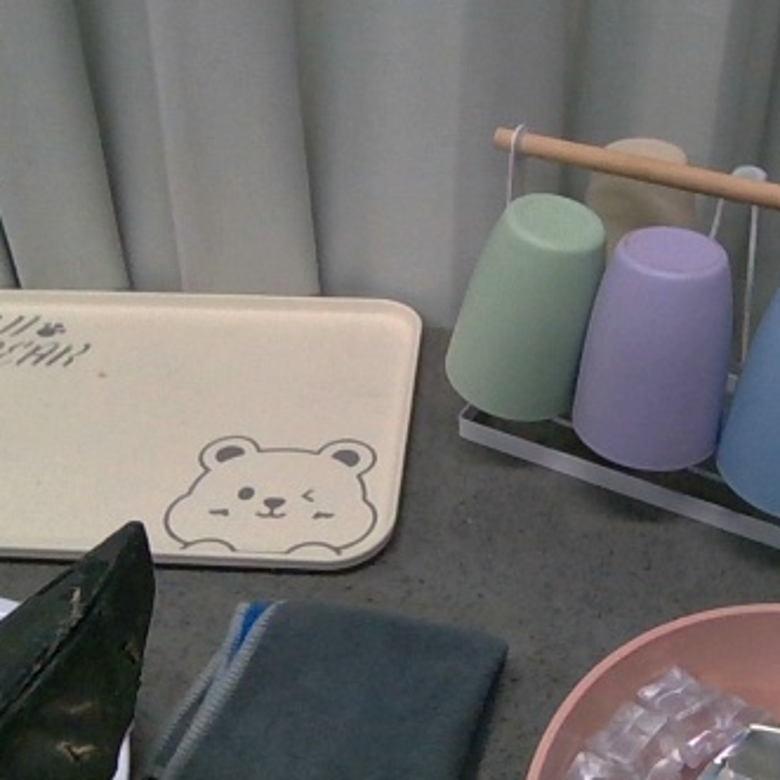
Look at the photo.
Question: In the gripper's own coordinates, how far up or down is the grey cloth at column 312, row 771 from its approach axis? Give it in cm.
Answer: 26 centimeters down.

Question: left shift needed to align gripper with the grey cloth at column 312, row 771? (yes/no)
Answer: Yes.

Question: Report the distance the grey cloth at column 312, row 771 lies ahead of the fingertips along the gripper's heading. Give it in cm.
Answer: 16 centimeters.

